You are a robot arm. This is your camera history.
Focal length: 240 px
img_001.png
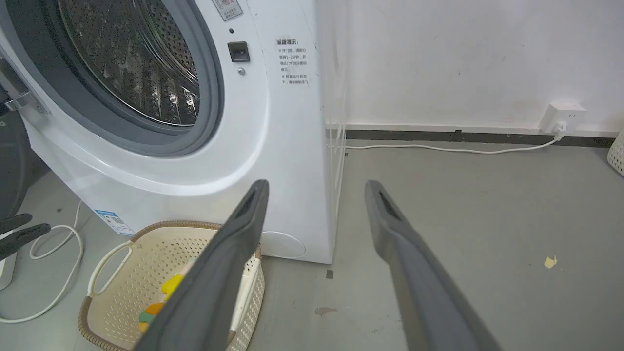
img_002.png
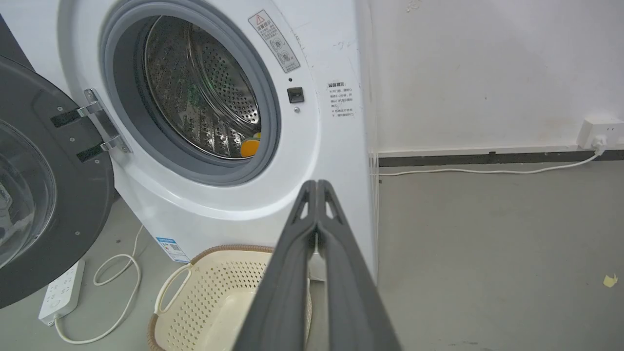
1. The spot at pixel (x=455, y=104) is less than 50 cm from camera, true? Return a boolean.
False
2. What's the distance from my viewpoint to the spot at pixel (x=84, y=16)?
36.1 cm.
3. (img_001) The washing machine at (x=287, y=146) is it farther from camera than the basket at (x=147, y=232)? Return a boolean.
False
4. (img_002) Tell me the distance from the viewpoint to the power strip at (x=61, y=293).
70.8 cm.
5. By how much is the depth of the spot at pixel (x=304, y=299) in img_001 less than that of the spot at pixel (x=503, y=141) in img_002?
26.9 cm.
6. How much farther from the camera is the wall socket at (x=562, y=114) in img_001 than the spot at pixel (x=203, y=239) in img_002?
10.3 cm.
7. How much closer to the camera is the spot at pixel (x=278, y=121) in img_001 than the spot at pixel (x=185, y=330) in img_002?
20.5 cm.
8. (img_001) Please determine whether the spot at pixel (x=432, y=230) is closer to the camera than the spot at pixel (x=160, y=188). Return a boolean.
False
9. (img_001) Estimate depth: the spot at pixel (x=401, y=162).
82.4 cm.
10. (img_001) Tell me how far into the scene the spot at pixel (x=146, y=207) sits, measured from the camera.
52.2 cm.
